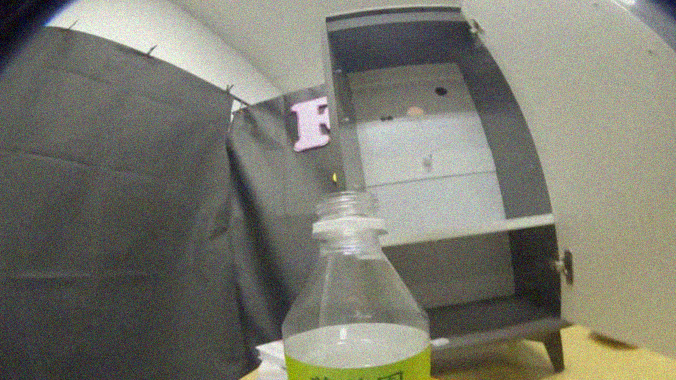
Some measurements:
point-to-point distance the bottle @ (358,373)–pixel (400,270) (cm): 63
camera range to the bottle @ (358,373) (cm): 7
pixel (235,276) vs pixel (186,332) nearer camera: pixel (186,332)
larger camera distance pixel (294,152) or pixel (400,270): pixel (294,152)
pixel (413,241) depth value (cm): 43
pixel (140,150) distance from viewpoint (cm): 88
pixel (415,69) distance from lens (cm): 83
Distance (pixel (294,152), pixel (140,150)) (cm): 70
